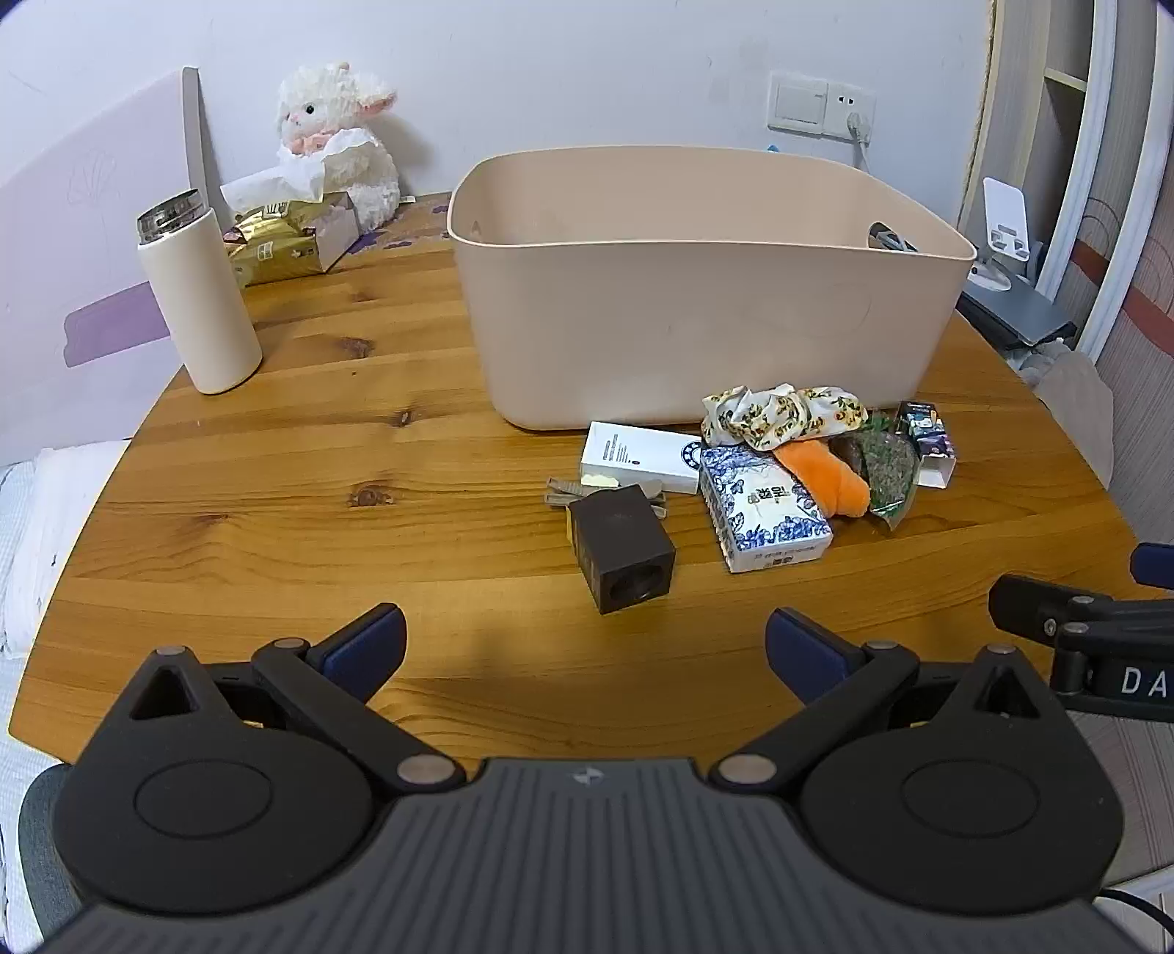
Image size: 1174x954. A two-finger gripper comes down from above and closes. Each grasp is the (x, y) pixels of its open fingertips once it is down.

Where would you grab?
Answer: [[549, 569], [685, 548]]

